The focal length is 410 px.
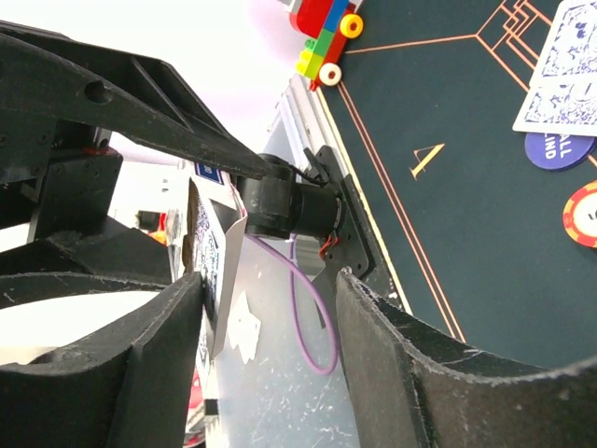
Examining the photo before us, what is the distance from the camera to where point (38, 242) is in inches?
7.16

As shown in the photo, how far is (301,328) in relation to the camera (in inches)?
21.49

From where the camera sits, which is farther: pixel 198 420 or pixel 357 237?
pixel 198 420

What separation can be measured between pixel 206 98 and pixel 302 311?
1.292 ft

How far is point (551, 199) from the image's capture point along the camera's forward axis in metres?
0.295

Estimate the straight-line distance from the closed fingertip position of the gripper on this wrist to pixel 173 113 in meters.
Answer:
0.092

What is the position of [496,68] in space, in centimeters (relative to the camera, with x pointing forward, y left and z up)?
(35.0, -16.5, 13.0)

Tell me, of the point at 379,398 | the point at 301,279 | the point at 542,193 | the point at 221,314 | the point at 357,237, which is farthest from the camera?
the point at 301,279

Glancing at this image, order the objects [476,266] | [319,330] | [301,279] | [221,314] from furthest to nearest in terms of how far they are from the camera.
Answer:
[301,279] > [319,330] > [476,266] > [221,314]

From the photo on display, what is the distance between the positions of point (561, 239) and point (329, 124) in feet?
1.146

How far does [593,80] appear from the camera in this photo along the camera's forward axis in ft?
0.908

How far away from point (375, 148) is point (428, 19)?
14.2cm

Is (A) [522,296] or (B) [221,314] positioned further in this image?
(A) [522,296]

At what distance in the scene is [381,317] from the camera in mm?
98

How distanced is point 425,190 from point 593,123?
0.488 ft

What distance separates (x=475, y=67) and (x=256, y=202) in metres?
0.238

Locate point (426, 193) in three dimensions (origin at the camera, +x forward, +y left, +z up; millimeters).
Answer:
(397, -122, 29)

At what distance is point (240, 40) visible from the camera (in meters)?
0.616

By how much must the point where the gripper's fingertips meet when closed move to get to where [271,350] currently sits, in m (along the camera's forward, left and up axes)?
(0.458, 0.030, -0.162)

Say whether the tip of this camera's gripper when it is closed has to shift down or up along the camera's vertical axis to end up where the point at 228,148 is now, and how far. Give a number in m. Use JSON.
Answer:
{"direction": "up", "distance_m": 0.061}

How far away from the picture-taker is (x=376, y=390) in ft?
0.283

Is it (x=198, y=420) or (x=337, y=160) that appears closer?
(x=337, y=160)

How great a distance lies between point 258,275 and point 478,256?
412mm

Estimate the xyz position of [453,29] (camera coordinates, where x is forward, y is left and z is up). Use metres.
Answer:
(0.397, -0.148, 0.186)

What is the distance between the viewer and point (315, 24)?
1.723 ft

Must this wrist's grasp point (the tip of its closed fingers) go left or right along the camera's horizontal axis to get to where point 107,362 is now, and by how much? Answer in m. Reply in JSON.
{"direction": "left", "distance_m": 0.020}

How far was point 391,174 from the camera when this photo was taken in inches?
17.49
